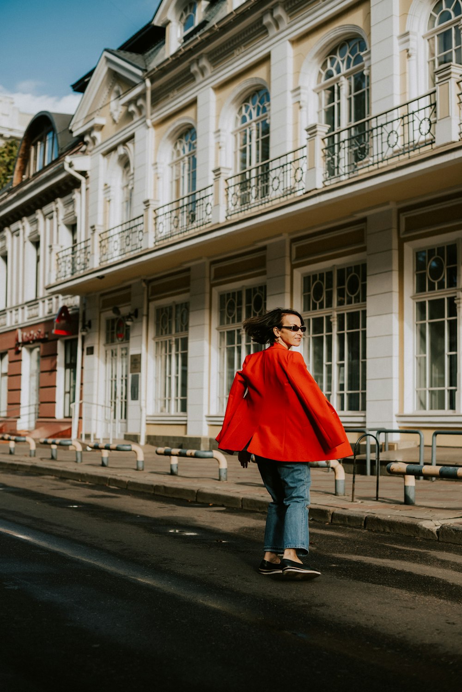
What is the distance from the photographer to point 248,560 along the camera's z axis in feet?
20.2

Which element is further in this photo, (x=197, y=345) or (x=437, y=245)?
(x=197, y=345)

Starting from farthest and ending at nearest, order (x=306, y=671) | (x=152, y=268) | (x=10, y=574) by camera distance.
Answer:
(x=152, y=268) → (x=10, y=574) → (x=306, y=671)

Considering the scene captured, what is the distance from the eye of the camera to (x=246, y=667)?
352cm

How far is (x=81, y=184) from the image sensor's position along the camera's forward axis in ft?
82.1

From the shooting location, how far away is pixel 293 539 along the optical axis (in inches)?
212

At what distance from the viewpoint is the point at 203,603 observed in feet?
15.3

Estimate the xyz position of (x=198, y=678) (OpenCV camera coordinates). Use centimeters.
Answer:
(-14, 140, 338)

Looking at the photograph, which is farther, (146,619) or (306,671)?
(146,619)

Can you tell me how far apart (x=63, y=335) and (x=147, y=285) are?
4.97m

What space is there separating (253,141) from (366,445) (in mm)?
8505

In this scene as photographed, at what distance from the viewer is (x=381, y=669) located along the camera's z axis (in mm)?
3535

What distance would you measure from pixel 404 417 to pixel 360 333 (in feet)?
6.42

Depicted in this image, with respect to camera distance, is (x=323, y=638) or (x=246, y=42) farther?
(x=246, y=42)

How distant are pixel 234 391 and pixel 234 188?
12.7m

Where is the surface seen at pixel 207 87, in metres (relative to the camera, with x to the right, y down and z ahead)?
(-0.56, -6.22, 19.31)

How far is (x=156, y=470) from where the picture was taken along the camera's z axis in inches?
559

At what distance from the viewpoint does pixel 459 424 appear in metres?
12.7

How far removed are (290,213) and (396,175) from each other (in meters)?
2.82

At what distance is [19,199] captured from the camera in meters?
28.5

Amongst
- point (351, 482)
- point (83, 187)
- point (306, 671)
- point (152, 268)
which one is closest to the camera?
point (306, 671)

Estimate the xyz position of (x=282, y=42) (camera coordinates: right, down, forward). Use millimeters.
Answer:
(1090, -6373, 16859)

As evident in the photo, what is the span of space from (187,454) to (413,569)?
671cm
